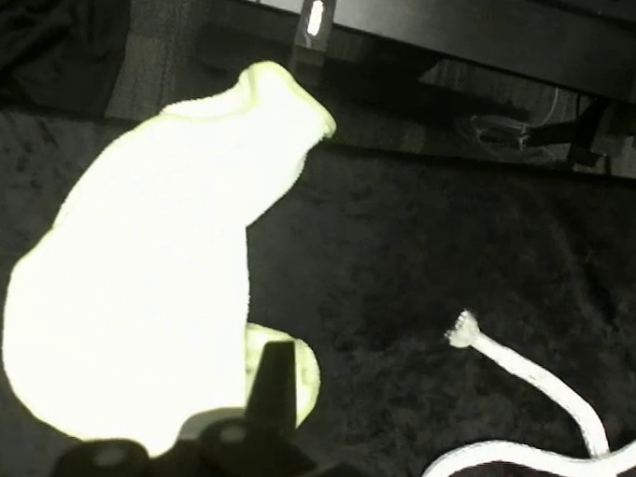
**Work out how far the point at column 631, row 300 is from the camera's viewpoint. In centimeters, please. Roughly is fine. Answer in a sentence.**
The distance between the lens and the point at column 631, row 300 is 45 centimeters.

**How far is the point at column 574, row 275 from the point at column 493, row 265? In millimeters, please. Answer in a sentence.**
The vector from the point at column 574, row 275 to the point at column 493, row 265 has a length of 56 millimeters.

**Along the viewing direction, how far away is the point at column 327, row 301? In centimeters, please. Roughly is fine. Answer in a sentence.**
Measured from the camera, the point at column 327, row 301 is 45 centimeters away.

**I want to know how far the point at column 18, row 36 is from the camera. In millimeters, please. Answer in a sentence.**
Looking through the camera, the point at column 18, row 36 is about 1326 millimeters away.

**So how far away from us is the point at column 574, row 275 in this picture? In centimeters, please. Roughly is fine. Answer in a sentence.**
Along the camera's viewing axis, the point at column 574, row 275 is 45 centimeters out.

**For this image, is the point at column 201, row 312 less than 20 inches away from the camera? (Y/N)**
Y

